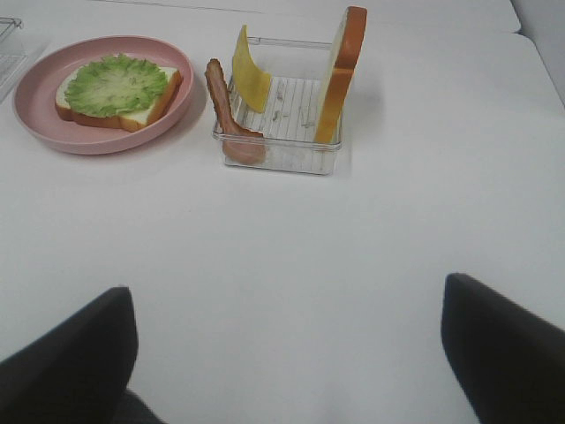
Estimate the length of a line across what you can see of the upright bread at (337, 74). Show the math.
Actual size ≈ 2.3 cm
Opposite edges: (328, 72), (351, 78)
Apparent size = √((351 - 328)² + (78 - 72)²) = 24 px
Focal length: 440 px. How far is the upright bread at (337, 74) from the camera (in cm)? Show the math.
Depth = focal length × actual size / apparent size = 440 × 2.3 / 24 = 42.2 cm
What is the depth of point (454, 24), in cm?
67.8
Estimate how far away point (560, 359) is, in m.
0.077
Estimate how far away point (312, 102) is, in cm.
55.8
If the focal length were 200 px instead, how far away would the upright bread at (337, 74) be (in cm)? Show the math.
Depth = focal length × actual size / apparent size = 200 × 2.3 / 24 = 19.2 cm
